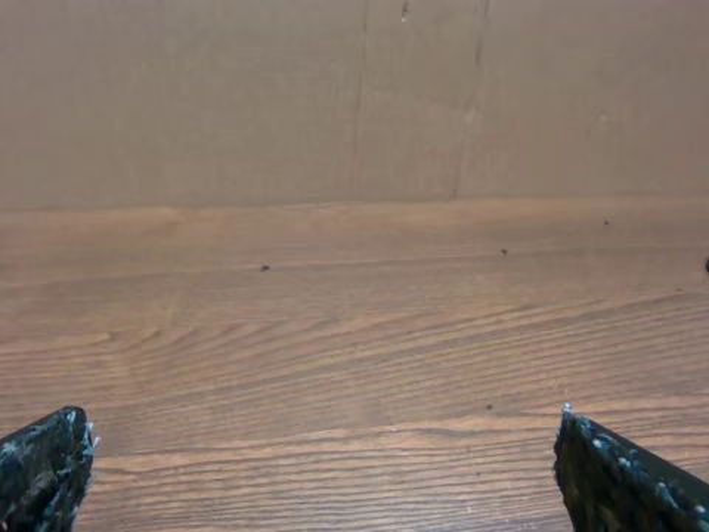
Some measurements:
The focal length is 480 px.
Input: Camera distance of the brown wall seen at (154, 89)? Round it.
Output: Close to 53 centimetres.
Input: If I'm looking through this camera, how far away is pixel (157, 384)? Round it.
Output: Close to 33 centimetres.
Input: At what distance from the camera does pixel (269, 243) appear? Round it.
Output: 52 centimetres or so.
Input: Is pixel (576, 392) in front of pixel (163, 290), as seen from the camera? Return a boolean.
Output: true
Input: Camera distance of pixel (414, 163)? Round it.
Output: Estimated at 64 centimetres.
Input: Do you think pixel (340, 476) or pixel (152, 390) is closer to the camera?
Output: Pretty sure it's pixel (340, 476).
